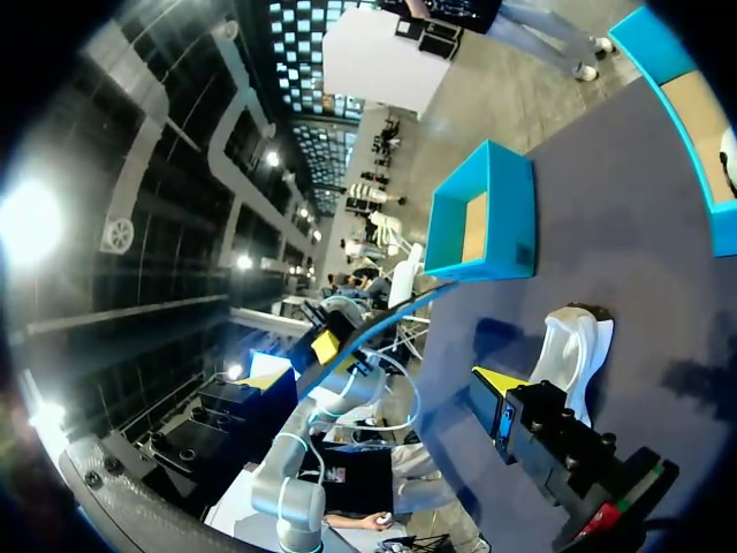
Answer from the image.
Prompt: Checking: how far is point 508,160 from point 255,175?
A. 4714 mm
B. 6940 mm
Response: B. 6940 mm

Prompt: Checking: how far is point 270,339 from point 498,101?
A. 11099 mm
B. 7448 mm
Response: B. 7448 mm

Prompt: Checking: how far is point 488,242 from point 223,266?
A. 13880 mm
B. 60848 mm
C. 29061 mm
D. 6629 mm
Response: D. 6629 mm

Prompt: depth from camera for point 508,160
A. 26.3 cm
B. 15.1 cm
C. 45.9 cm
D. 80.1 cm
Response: C. 45.9 cm

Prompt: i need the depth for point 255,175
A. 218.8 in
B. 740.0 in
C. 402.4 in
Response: A. 218.8 in

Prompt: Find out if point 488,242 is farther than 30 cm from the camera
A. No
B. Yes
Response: B. Yes

